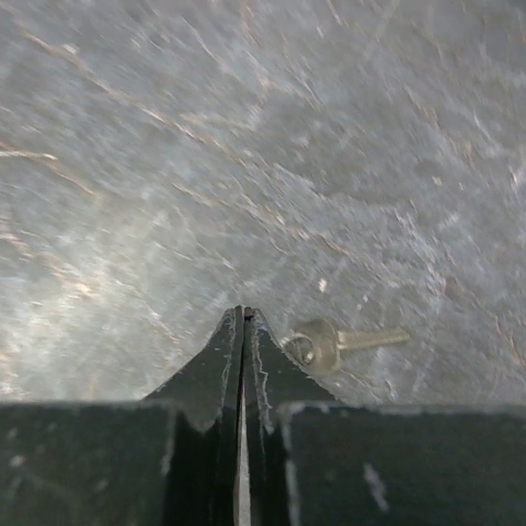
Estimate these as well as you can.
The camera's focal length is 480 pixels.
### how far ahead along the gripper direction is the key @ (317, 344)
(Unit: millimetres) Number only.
25

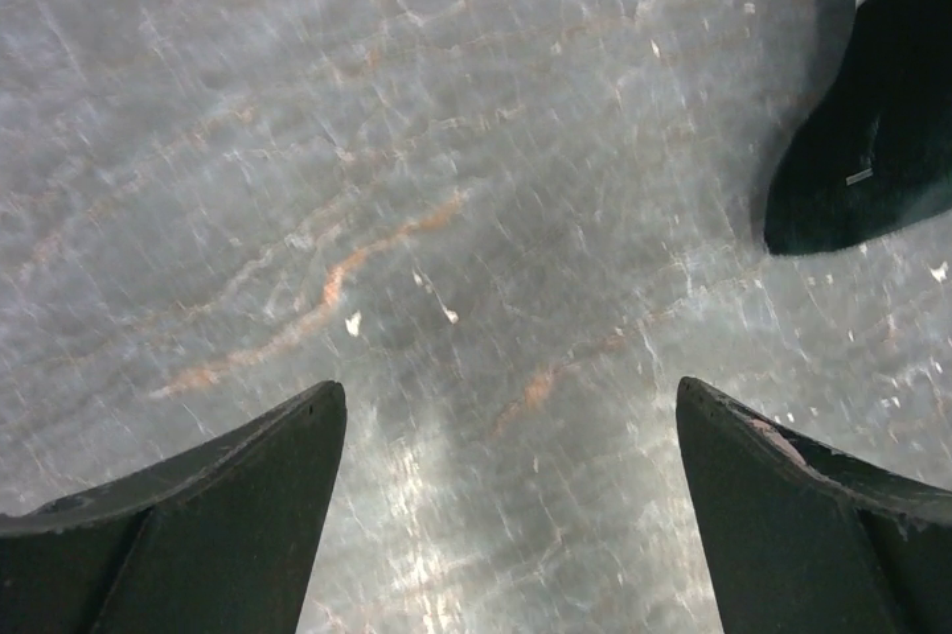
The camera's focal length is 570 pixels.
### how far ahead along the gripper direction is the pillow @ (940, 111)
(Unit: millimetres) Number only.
126

